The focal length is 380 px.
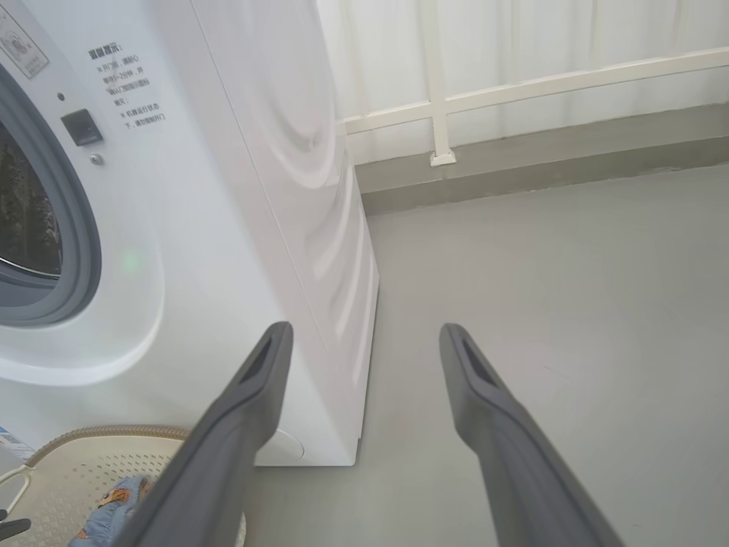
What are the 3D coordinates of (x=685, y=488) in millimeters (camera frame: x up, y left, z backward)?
(-208, -309, -352)

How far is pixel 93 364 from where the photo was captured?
0.39 metres

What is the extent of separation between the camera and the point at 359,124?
900mm

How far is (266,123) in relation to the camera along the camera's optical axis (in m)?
0.30

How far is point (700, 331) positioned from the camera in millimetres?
487

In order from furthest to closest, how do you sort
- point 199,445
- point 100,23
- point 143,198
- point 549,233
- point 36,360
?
point 549,233 → point 36,360 → point 143,198 → point 100,23 → point 199,445

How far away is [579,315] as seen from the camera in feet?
1.83

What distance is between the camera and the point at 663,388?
43.9cm

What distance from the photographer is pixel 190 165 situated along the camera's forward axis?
0.23m

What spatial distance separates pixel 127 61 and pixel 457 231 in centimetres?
71.0

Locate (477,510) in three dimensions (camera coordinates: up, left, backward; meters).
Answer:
(-0.244, -0.115, -0.382)

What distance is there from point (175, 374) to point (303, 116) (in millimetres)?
290

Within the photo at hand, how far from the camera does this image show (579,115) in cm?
94.9

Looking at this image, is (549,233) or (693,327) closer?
(693,327)

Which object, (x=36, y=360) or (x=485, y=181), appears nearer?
(x=36, y=360)

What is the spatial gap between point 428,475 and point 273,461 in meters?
0.18

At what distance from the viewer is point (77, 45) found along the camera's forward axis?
0.630 feet

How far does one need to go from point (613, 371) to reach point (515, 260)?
0.887ft

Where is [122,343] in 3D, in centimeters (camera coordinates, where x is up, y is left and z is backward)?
(-7.1, 24.6, -36.3)

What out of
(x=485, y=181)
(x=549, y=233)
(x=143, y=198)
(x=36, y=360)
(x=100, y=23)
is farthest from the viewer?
(x=485, y=181)

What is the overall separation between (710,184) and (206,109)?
0.95 metres

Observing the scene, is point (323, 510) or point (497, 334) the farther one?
point (497, 334)

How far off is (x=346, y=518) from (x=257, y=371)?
0.40 meters
